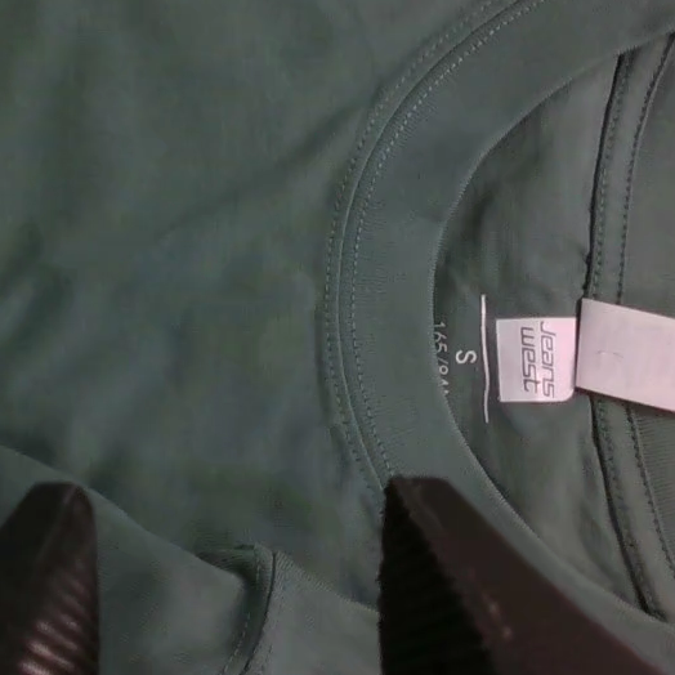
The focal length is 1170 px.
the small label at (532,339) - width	0.018 m
